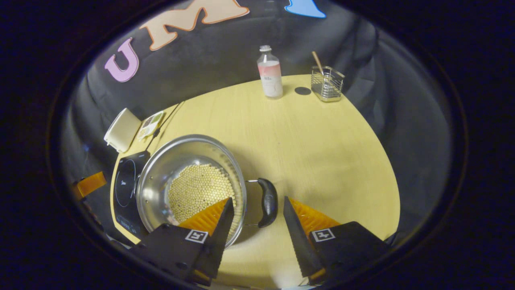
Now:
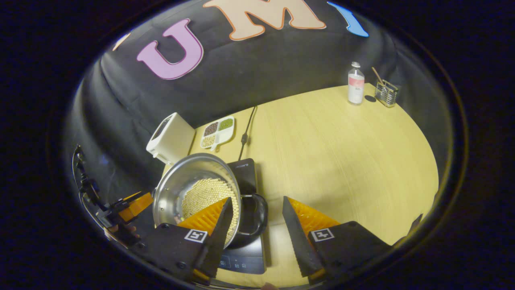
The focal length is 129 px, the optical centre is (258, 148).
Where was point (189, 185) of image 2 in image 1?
[176, 173]
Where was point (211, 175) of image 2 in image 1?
[201, 160]
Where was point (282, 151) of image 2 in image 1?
[279, 135]
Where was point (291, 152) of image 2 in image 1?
[289, 137]
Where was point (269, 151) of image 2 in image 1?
[266, 135]
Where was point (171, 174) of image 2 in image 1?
[156, 159]
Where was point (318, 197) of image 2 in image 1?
[319, 184]
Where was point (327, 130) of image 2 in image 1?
[324, 118]
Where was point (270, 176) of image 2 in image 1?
[268, 161]
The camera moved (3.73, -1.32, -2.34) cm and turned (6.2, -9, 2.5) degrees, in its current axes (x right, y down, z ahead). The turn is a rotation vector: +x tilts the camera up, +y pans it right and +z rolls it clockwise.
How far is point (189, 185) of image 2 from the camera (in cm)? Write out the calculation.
In image 1: (176, 173)
Lens distortion: too large to triangulate
Estimated depth ≈ 31.6 cm
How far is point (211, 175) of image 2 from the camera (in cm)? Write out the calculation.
In image 1: (201, 160)
Lens distortion: too large to triangulate
Estimated depth ≈ 31.0 cm
